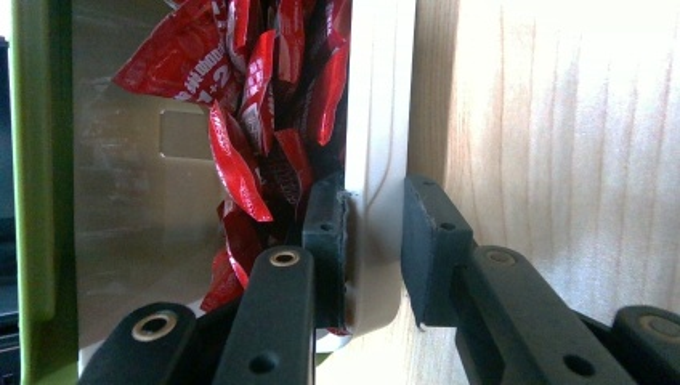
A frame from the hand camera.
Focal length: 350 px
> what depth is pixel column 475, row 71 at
13.1 cm.
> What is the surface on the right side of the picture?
Light-colored wood
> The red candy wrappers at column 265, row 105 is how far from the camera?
9.3 cm.
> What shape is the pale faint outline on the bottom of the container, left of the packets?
A rounded rectangle
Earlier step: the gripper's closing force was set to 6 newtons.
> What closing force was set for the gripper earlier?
The gripper's closing force was set to 6 newtons.
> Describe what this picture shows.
A black two-fingered gripper is closed around the white edge of a container holding shiny red packets, next to a light wood surface.
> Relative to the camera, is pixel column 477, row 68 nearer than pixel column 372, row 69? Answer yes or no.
No.
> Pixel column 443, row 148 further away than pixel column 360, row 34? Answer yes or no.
Yes.
